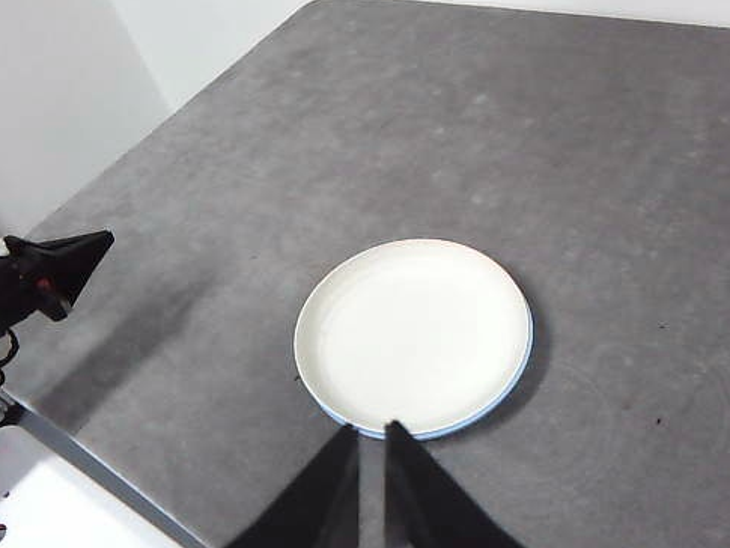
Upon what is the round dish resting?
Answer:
A grey surface
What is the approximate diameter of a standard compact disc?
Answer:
Approximately 12 centimetres
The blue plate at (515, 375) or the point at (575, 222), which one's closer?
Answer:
the blue plate at (515, 375)
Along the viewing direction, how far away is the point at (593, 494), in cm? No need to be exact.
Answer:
47 centimetres
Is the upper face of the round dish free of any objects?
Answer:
Yes, the dish is empty.
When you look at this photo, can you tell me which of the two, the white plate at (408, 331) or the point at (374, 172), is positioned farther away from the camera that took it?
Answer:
the point at (374, 172)
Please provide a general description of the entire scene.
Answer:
A round, pale dish with a blue outer edge rests on a mottled grey surface, with white areas visible beyond it. The dark tips of a gripper appear at the bottom of the view. Another dark, pointed device extends in from the left side.
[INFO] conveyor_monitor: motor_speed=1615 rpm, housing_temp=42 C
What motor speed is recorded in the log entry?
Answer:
1615 rpm
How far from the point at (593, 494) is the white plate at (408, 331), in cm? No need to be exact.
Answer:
20 centimetres
